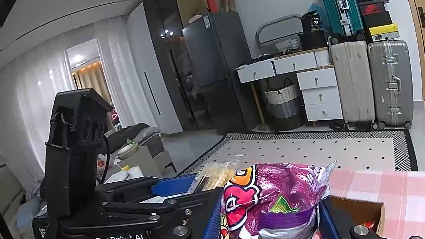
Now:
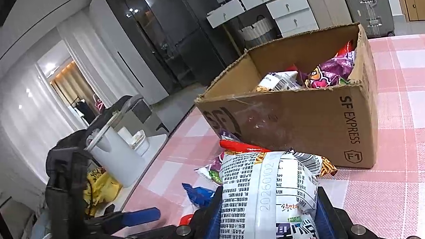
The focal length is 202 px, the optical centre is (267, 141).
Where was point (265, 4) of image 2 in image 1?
[296, 73]
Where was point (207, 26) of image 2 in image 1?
[235, 78]
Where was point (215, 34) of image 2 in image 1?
[241, 88]
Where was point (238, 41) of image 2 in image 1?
[261, 100]
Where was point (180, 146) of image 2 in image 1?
hidden
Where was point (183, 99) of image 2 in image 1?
[196, 140]
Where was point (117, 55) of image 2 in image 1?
[143, 74]
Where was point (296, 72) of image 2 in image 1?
hidden
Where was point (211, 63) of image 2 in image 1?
[230, 116]
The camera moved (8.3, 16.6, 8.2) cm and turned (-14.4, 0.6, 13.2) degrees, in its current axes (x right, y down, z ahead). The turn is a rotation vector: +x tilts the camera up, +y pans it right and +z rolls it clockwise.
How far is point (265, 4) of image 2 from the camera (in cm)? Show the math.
Same point in image 1: (296, 73)
Lens distortion: too large to triangulate
Depth: about 196.3 cm
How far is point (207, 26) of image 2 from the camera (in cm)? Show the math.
Same point in image 1: (235, 78)
Lens distortion: too large to triangulate
Depth: about 219.3 cm
